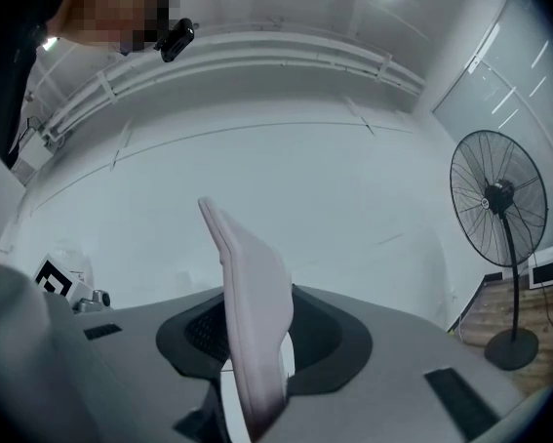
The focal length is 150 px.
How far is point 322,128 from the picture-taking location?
42.05 inches

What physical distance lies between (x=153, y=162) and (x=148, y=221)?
1.586 feet

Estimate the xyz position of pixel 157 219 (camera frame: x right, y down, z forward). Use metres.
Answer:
(-0.719, -0.004, 0.742)

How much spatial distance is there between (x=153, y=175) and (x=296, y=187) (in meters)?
1.005

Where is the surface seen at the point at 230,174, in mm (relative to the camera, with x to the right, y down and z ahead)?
(-289, -297, 871)

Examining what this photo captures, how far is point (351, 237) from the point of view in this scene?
0.808 meters

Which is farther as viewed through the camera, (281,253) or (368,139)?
(368,139)

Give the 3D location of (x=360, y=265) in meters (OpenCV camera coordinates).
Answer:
(0.473, 0.255, 0.762)

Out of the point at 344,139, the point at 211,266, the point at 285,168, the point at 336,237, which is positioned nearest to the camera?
the point at 211,266

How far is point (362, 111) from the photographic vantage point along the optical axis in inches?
48.23

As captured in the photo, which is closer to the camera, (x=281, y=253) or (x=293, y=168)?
(x=281, y=253)

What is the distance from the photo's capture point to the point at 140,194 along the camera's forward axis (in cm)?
77.2

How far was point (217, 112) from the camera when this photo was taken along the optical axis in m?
1.055

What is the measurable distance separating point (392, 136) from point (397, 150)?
8.64 inches

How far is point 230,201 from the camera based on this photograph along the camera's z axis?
82.3 centimetres

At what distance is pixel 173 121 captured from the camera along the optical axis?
994 mm

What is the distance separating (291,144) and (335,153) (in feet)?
1.124

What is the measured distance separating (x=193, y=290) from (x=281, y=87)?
6.519 feet

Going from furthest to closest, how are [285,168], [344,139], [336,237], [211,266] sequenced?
[344,139] > [285,168] > [336,237] > [211,266]

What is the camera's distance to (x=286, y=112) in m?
1.109

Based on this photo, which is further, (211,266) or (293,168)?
(293,168)

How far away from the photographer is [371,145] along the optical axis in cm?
105.4

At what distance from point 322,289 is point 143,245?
103.8 centimetres
